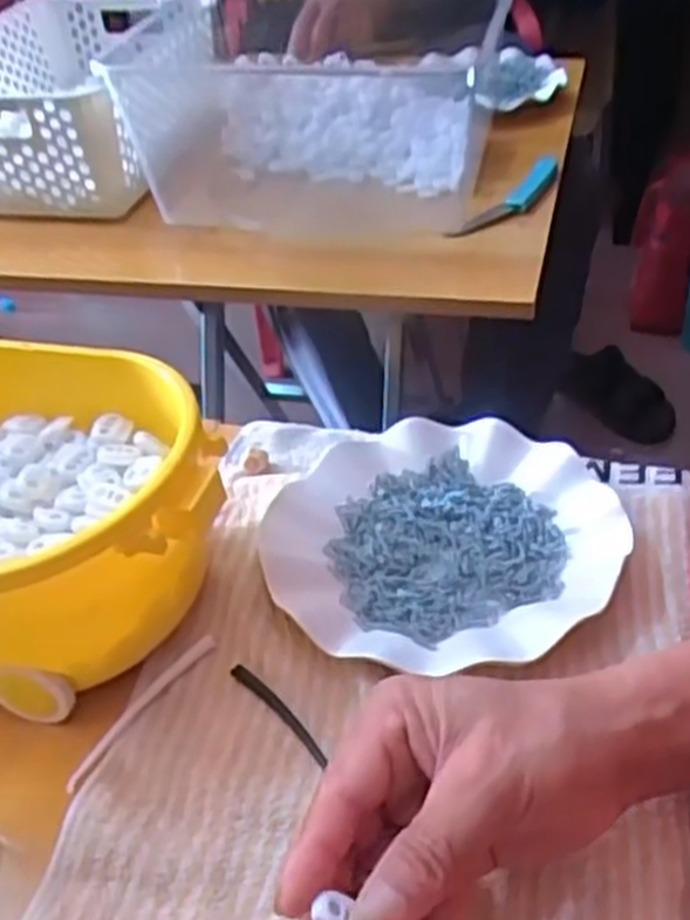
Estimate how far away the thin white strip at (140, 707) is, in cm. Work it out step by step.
Edge pixels: (209, 635), (66, 787)
Real span across the line of sight ≈ 9.7 cm
Span in the image = sqrt((209 - 66)^2 + (787 - 635)^2) = 209 px
Focal length ≈ 940 px
Depth = focal length * real span / span in the image = 940 * 9.7 / 209 = 43.6 cm
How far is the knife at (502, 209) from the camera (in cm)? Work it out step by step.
Edge pixels: (453, 238), (553, 156)
Real span across the line of sight ≈ 11.6 cm
Span in the image = sqrt((553 - 453)^2 + (238 - 156)^2) = 129 px
Depth = focal length * real span / span in the image = 940 * 11.6 / 129 = 84.5 cm
